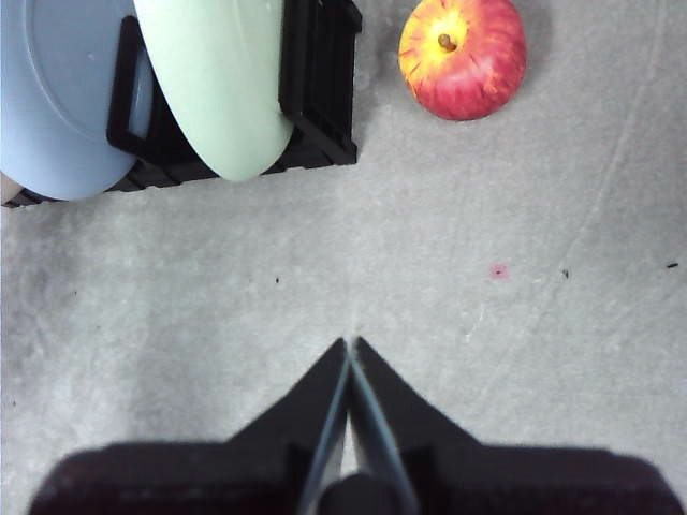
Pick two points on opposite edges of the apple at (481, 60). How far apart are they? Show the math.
Actual size ≈ 7.1 cm
Edges: (399, 60), (526, 60)
Size in pixels = 526 − 399 = 127 px
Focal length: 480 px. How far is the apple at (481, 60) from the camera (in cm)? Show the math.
Depth = focal length × actual size ÷ size in pixels = 480 × 7.1 ÷ 127 = 26.8 cm
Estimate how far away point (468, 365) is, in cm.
29.5
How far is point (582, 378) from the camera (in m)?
0.269
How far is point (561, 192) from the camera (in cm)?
29.0
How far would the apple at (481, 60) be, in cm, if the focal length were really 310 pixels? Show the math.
Depth = focal length × actual size ÷ size in pixels = 310 × 7.1 ÷ 127 = 17.3 cm
